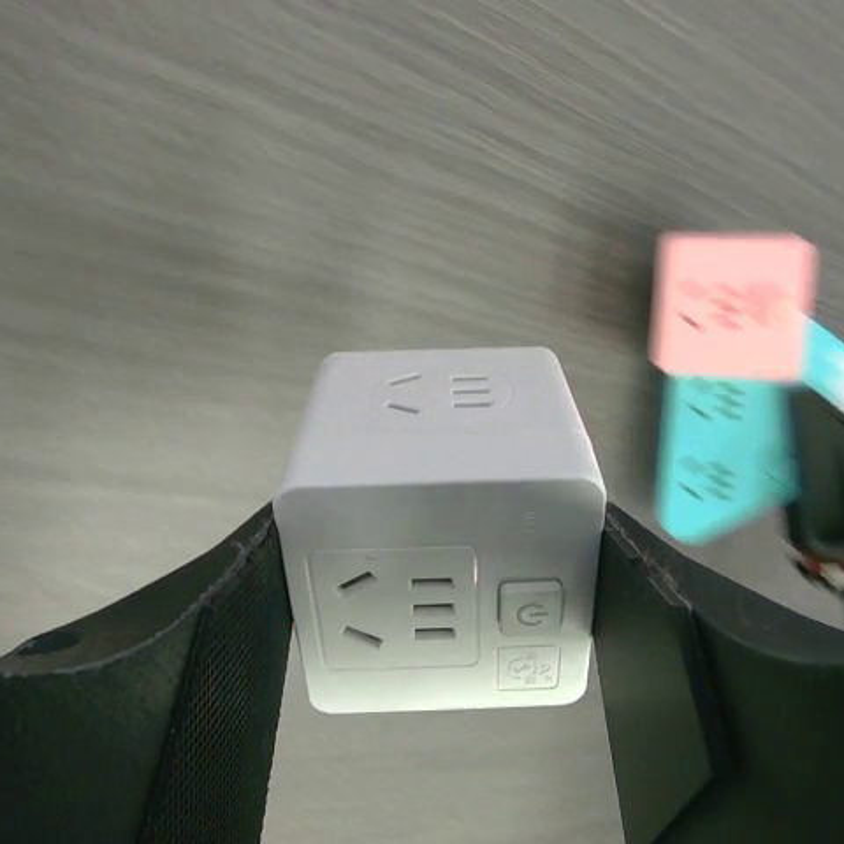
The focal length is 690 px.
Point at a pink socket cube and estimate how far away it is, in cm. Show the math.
Position in the image: (735, 294)
Opposite edges: (655, 301), (811, 309)
Apparent size = sqrt((811 - 655)^2 + (309 - 301)^2) = 156 px
Physical size: about 6.3 cm
Depth = focal length * physical size / apparent size = 690 * 6.3 / 156 = 27.9 cm
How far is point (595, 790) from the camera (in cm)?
43.9
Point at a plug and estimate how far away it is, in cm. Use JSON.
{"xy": [438, 505], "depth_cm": 12.1}
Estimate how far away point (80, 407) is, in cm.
24.7
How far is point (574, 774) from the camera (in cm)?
42.5
